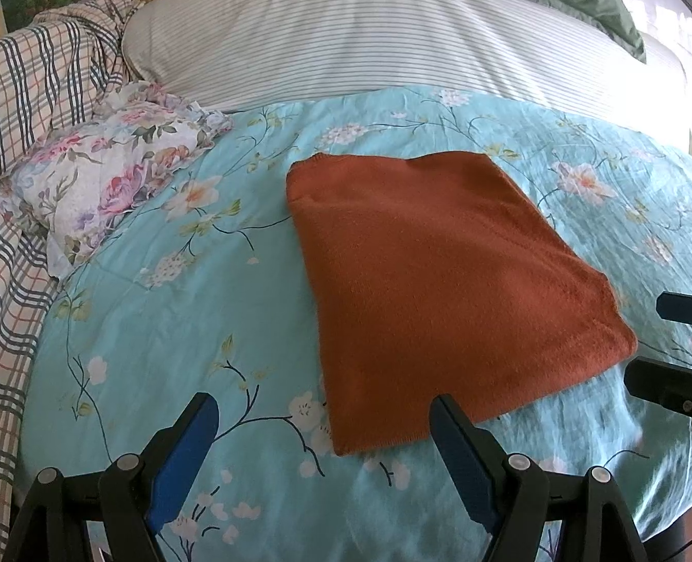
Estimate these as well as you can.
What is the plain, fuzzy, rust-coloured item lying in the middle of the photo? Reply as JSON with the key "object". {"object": "folded cloth or garment"}
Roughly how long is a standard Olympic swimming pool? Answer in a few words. About 50 metres
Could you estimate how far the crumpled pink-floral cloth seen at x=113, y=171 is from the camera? 37.5 centimetres
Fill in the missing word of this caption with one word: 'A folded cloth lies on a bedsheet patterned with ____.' Flowers
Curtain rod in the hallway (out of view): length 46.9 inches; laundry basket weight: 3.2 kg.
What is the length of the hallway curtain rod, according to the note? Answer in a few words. 46.9 inches
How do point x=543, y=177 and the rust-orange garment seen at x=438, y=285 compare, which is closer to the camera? The rust-orange garment seen at x=438, y=285
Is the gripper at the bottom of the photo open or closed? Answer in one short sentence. The gripper is open.
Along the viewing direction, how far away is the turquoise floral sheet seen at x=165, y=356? 22.5 centimetres
